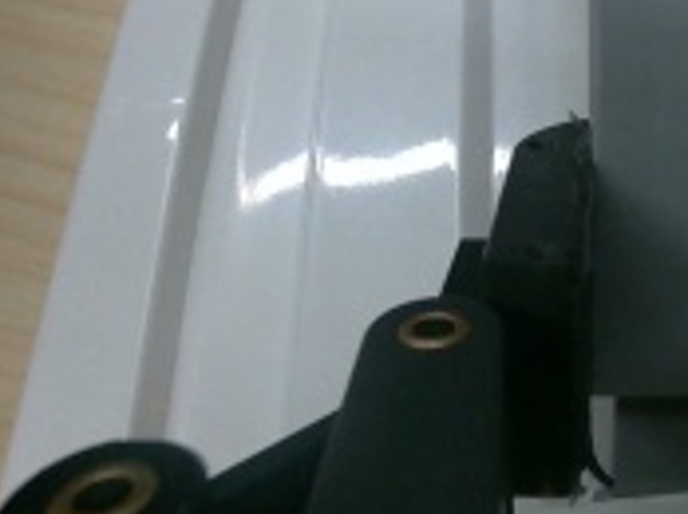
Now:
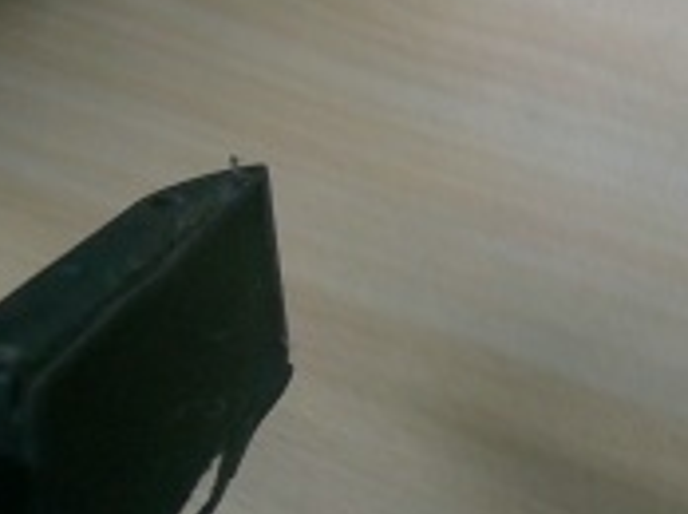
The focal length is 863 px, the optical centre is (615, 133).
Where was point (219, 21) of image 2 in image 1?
out of view
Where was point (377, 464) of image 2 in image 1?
out of view
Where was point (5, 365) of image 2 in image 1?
on the gripper
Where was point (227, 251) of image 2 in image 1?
on the gripper
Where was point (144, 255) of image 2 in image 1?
on the gripper
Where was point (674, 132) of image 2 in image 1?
out of view
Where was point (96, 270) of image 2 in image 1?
on the gripper
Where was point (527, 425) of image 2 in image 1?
out of view
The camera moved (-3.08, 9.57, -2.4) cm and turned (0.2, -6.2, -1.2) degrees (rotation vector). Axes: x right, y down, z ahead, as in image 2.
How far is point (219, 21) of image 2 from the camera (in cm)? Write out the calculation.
Same point in image 1: out of view, so can't triangulate
Depth ≈ 15.5 cm
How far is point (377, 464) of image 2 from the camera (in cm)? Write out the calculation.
Same point in image 1: out of view, so can't triangulate
Depth ≈ 11.4 cm
